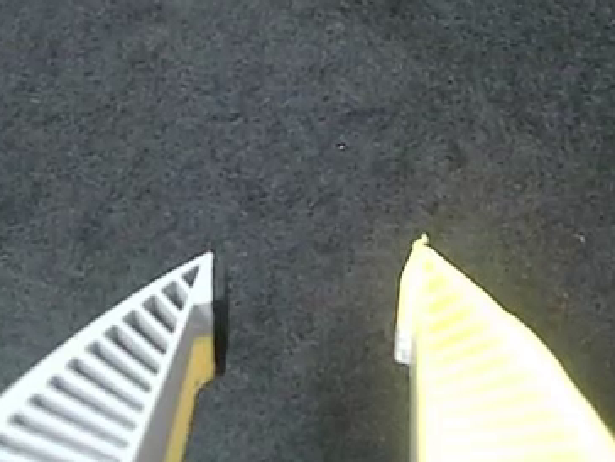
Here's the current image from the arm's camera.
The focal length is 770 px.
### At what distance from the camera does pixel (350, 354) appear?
about 16.8 cm

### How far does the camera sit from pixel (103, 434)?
about 9.3 cm

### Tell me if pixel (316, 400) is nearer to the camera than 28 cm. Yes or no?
yes

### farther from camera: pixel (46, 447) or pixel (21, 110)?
pixel (21, 110)

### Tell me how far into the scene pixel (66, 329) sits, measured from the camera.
about 16.5 cm

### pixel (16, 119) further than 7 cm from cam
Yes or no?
yes

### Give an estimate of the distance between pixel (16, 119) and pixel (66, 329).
about 5.4 cm

